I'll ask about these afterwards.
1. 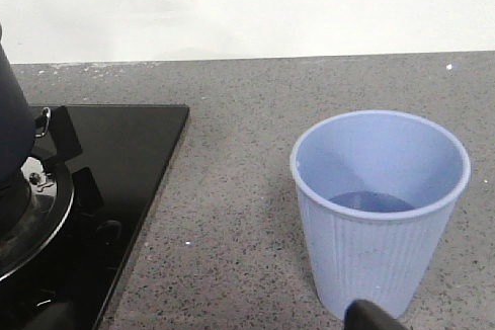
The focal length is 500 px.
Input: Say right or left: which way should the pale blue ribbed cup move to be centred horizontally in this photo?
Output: left
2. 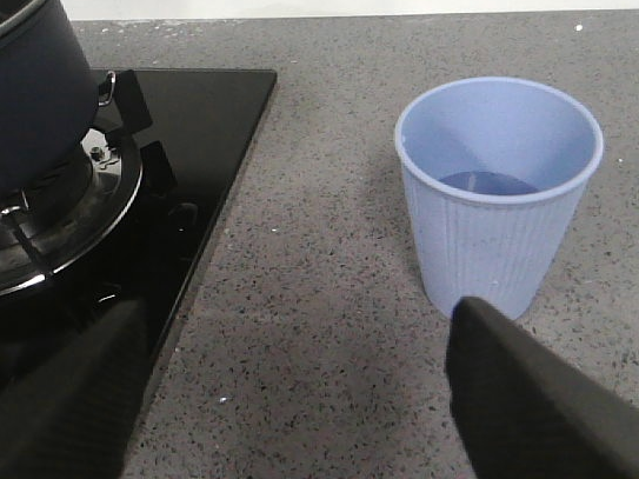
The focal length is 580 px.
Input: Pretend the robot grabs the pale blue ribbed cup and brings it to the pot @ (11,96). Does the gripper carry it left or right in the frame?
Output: left
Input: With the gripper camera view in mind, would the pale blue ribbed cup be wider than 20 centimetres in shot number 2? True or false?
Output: false
